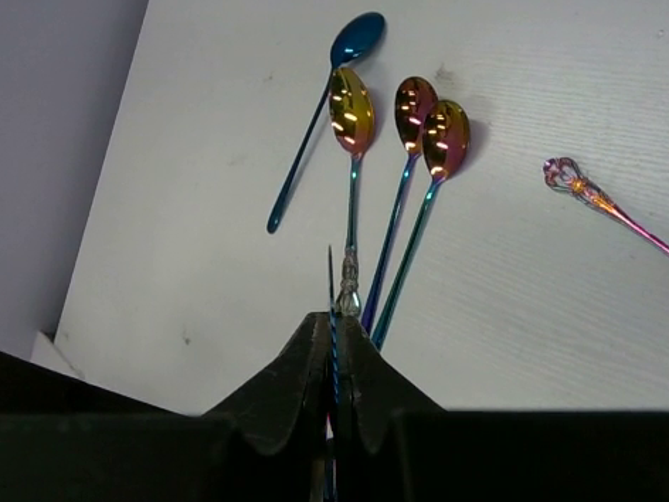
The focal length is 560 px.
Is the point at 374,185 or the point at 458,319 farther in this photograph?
the point at 374,185

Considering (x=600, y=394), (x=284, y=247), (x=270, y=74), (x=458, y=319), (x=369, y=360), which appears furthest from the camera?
(x=270, y=74)

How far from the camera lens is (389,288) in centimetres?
41.6

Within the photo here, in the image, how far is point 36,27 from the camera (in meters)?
0.672

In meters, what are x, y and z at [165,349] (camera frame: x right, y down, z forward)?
(-0.181, 0.105, 0.595)

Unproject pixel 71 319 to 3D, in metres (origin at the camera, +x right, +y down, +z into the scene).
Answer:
(-0.354, 0.093, 0.748)

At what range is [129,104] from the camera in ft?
2.342

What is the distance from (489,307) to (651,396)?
0.104 metres

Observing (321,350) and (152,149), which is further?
(152,149)

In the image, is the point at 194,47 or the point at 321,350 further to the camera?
the point at 194,47

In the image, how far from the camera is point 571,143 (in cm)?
34.0

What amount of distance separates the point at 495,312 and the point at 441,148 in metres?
0.114

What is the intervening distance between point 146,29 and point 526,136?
0.547 m

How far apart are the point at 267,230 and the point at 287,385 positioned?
16.68 inches

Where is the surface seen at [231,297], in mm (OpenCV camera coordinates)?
(-98, 44, 532)

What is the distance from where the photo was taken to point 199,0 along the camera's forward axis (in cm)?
63.5

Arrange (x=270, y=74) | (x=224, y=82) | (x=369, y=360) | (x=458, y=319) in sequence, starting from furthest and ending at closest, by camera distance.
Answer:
(x=224, y=82)
(x=270, y=74)
(x=458, y=319)
(x=369, y=360)

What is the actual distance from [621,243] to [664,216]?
0.084 ft

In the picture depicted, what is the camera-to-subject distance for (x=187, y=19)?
644 millimetres

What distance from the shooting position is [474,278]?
1.221ft

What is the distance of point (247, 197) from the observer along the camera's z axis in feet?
1.754

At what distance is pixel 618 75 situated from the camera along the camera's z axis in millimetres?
327
